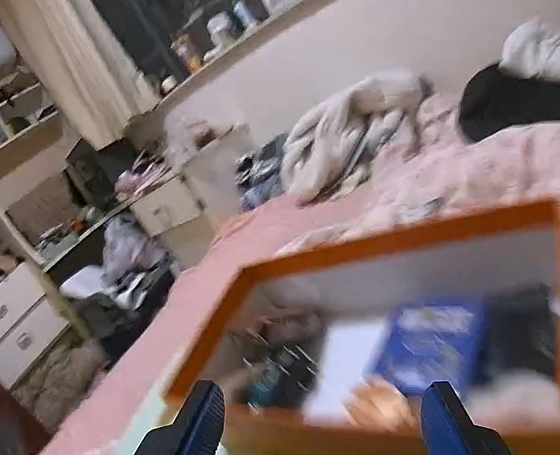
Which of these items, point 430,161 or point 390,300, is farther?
point 430,161

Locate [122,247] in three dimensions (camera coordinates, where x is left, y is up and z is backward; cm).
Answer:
(66.1, -7.1, -167.7)

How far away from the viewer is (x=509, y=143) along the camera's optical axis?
0.513m

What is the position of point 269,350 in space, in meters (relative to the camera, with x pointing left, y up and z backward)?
(0.008, -0.088, -0.294)

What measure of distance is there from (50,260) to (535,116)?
1965 millimetres

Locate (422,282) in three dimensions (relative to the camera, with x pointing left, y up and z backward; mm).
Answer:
(-91, -34, -256)

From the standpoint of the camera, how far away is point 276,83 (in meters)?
1.524

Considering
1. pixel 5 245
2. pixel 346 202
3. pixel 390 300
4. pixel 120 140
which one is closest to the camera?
pixel 390 300

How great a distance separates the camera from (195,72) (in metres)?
1.672

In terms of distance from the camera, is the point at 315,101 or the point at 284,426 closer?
the point at 284,426

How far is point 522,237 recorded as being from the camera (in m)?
0.204

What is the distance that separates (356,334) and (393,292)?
4.4cm

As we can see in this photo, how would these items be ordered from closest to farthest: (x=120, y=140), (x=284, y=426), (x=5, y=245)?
(x=284, y=426)
(x=5, y=245)
(x=120, y=140)

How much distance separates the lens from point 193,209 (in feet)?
4.990

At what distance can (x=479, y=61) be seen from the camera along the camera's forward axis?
1.095m

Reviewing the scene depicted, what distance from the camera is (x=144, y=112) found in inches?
73.44

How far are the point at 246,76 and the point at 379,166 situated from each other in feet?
2.480

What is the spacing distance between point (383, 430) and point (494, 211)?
0.133m

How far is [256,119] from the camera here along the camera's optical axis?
165.1cm

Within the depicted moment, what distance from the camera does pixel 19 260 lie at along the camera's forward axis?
1.762 meters

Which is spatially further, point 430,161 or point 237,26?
point 237,26

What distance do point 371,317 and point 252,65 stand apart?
1.439 metres

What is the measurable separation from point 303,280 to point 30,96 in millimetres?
2659
